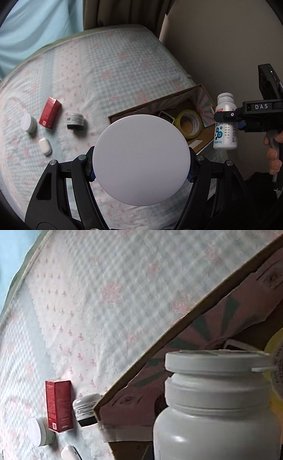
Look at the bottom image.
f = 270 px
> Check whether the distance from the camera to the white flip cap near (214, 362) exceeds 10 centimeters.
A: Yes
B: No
B
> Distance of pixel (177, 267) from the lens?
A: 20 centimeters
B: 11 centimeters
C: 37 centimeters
C
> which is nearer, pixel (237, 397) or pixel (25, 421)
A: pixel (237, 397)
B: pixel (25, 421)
A
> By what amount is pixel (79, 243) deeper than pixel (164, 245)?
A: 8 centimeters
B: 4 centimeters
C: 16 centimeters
C
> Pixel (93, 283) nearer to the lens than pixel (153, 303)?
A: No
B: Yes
A
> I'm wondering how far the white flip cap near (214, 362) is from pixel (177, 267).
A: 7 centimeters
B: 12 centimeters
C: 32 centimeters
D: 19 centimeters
C
